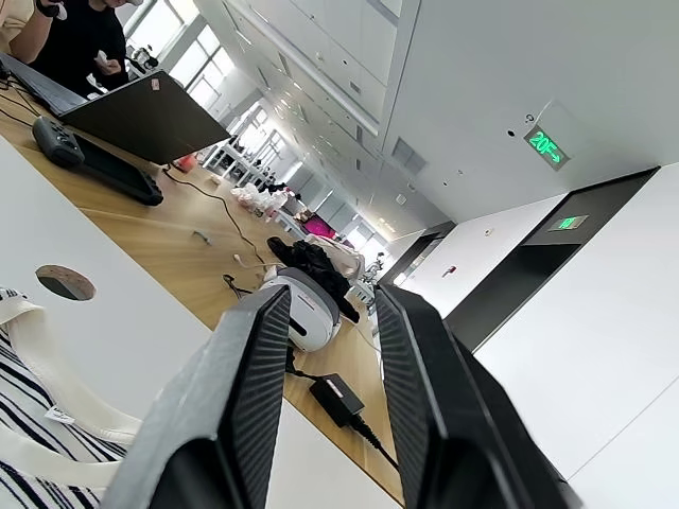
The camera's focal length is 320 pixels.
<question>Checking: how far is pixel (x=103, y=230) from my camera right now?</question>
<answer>approximately 0.443 m</answer>
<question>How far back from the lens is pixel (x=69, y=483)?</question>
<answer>approximately 0.177 m</answer>
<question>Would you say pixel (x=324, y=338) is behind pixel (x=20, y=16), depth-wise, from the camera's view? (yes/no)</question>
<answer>no</answer>
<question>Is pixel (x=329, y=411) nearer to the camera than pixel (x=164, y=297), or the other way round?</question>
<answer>pixel (x=164, y=297)</answer>
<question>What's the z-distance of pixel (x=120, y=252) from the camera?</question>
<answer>approximately 0.421 m</answer>
